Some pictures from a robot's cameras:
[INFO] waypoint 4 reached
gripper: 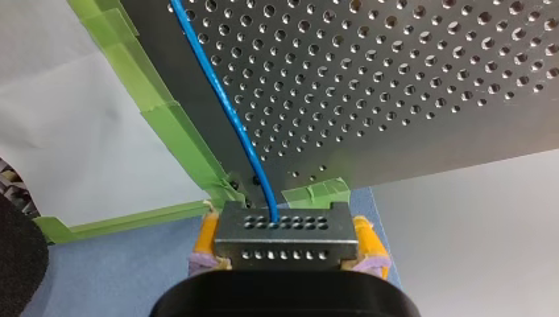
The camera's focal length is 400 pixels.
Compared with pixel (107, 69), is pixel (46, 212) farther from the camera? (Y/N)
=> Y
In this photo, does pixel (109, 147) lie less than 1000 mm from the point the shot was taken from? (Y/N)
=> Y
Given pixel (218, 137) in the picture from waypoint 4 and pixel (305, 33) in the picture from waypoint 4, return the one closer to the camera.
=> pixel (305, 33) in the picture from waypoint 4
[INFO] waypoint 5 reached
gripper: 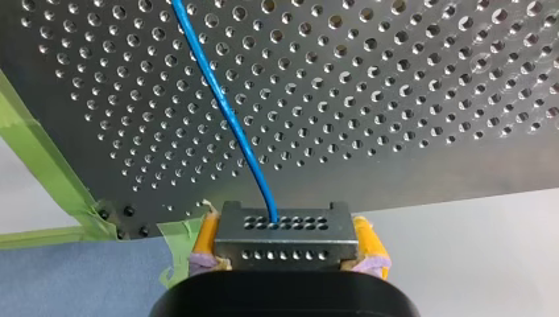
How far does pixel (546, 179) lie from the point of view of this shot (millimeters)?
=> 328
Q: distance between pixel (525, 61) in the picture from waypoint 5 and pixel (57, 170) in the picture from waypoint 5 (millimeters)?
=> 394
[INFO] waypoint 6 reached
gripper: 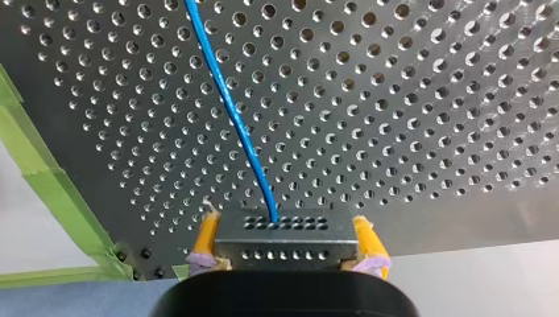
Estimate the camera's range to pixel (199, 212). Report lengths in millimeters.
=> 366
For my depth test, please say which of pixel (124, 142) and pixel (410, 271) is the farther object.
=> pixel (410, 271)
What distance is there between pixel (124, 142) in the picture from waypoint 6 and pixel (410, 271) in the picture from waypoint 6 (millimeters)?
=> 286
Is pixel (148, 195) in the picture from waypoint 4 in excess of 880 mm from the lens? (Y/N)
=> N
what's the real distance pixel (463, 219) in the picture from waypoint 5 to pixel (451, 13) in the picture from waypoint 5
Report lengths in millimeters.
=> 193
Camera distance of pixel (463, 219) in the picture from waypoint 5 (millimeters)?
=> 366
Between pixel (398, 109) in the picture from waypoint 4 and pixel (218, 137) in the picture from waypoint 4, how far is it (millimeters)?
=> 172
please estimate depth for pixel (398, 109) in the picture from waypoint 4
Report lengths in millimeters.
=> 338
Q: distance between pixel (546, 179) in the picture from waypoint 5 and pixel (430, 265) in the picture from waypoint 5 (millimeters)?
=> 139
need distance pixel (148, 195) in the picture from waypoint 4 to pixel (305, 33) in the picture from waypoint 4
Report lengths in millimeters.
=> 282
